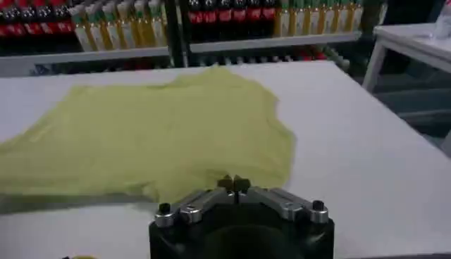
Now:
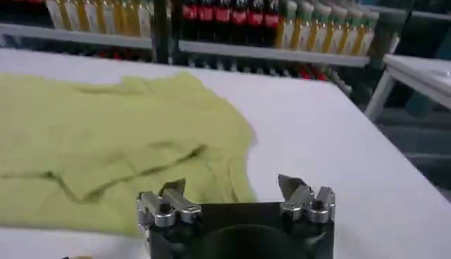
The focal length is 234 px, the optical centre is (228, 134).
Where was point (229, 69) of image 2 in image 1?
[236, 62]
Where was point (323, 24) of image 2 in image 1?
[316, 8]
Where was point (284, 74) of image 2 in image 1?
[286, 59]
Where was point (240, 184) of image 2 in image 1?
[273, 137]
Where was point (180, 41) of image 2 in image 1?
[191, 45]
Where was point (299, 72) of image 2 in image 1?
[300, 55]
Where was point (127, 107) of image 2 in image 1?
[180, 102]
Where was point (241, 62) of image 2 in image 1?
[246, 54]
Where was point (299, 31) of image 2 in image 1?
[294, 18]
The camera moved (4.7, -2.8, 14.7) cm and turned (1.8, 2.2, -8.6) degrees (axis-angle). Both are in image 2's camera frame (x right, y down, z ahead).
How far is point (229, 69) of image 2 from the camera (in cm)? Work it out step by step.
Same point in image 1: (236, 62)
Lens distortion: small
With the camera's turn undone = (236, 62) rotated by (-1.8, -2.2, 8.6) degrees = (237, 71)
Disparity in x = 237 - 229 = 8 px, too small to triangulate
Depth by eye ≈ 118.7 cm
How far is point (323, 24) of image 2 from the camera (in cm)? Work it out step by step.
Same point in image 1: (316, 8)
Lens distortion: small
With the camera's turn undone = (316, 8) rotated by (-1.8, -2.2, 8.6) degrees = (321, 32)
Disparity in y = 32 - 24 = 8 px, too small to triangulate
Depth by eye ≈ 99.6 cm
